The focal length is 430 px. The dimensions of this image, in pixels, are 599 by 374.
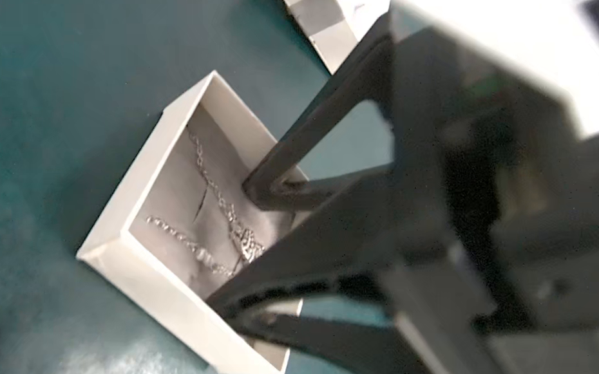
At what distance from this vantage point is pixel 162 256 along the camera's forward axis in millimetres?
149

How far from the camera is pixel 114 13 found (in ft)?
0.527

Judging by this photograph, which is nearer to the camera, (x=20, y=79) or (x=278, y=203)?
(x=20, y=79)

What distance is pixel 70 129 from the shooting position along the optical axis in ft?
0.441

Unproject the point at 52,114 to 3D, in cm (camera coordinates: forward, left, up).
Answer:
(13.0, 8.2, 2.3)

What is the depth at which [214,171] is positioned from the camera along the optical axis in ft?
0.587

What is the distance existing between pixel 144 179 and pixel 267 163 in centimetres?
5.7

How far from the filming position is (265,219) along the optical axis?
0.197 m

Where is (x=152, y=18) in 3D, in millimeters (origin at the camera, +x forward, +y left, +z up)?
(175, 62, 67)

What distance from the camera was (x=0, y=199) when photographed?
11.1cm

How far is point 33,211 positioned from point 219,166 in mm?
81

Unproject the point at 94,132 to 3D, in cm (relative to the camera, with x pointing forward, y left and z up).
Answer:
(14.2, 7.3, 1.9)

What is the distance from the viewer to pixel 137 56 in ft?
0.540

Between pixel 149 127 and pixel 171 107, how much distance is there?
1.2 centimetres

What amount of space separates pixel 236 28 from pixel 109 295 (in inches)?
5.57

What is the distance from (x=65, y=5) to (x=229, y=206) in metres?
0.097

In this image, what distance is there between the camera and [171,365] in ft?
0.477

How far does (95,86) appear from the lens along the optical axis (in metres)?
0.146

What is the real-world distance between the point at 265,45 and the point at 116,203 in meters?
0.131
